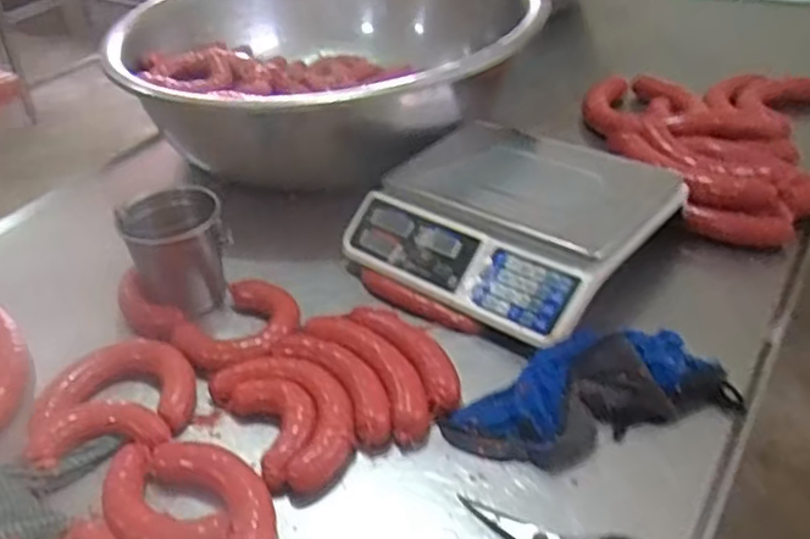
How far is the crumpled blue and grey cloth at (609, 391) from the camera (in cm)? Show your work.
Opposite edges: (451, 443), (717, 362)
Actual size ≈ 28.8 cm
Size in pixels = √((717 − 451)² + (443 − 362)²) = 278 px
Focal length ≈ 730 px
Distance from the camera = focal length × actual size / size in pixels = 730 × 28.8 / 278 = 75.6 cm
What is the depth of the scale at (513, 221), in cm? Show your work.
Opposite edges: (342, 251), (687, 186)
Actual size ≈ 45.6 cm
Size in pixels = √((687 − 342)² + (251 − 186)²) = 351 px
Distance from the camera = focal length × actual size / size in pixels = 730 × 45.6 / 351 = 94.8 cm
